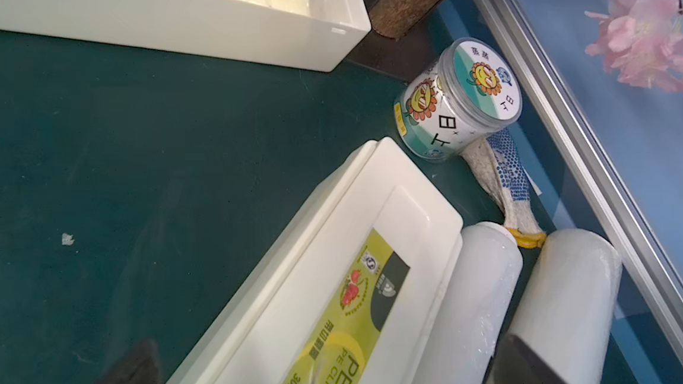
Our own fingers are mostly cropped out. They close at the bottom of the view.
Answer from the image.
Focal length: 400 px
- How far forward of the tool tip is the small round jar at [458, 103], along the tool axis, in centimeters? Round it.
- 26 centimeters.
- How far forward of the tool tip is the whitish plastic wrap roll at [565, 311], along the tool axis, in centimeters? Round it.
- 18 centimeters.
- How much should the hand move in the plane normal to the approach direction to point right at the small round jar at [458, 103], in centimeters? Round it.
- 12 centimeters right, then 4 centimeters down.
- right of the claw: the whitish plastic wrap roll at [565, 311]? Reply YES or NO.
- YES.
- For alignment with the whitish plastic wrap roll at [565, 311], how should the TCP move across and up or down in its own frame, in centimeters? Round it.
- 21 centimeters right, then 18 centimeters down.
